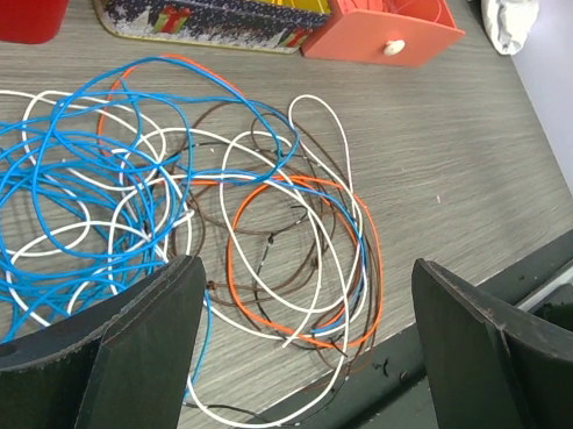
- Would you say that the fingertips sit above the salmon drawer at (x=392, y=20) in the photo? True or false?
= false
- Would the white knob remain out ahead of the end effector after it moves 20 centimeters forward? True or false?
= true
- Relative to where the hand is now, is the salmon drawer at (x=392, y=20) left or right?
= right
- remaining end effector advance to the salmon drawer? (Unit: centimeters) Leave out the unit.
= 30.4
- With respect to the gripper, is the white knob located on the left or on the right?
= right
